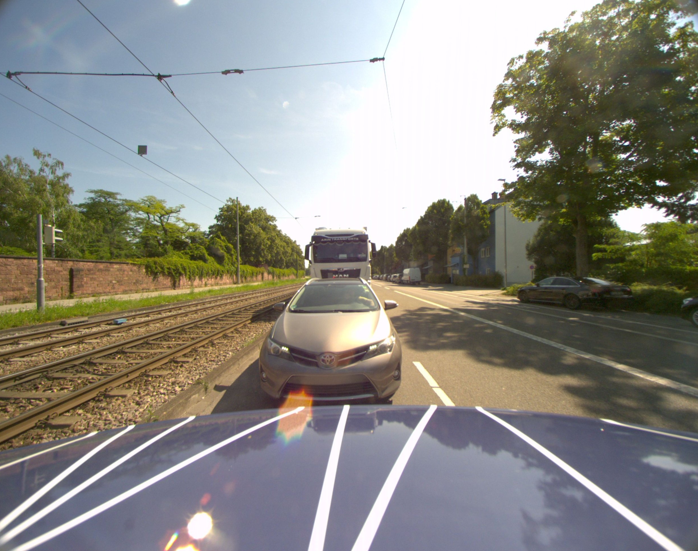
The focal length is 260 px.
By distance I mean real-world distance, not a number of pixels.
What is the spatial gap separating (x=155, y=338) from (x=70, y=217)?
29868mm

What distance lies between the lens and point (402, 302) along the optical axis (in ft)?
47.0

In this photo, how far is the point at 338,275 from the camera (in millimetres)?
10081

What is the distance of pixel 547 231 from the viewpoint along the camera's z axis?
67.5ft

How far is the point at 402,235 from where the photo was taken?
205 feet

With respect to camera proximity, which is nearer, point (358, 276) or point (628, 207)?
point (358, 276)

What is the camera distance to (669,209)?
22.4 metres

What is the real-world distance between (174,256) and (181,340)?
19945 millimetres

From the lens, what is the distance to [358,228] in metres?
12.2

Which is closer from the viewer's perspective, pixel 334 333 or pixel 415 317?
pixel 334 333

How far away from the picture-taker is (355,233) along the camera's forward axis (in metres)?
10.5

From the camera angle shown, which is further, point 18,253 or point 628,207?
point 18,253

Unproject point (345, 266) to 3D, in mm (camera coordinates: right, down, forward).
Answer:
(-139, -338, 10069)

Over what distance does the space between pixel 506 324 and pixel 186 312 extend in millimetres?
13084

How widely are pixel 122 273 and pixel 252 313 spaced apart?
11.4m

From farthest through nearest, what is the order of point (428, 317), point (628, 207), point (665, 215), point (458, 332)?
point (665, 215) → point (628, 207) → point (428, 317) → point (458, 332)

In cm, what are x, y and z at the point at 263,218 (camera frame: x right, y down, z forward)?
(-1780, -1169, 5305)

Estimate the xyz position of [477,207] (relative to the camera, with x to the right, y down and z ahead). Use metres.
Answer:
(15.30, -8.06, 30.83)

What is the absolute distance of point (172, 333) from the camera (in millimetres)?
6868

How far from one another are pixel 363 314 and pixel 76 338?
8056 mm

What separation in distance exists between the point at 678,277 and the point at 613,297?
6.50 m

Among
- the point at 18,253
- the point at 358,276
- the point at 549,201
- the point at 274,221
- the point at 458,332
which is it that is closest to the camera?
the point at 458,332

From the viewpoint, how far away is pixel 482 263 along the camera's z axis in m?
34.4
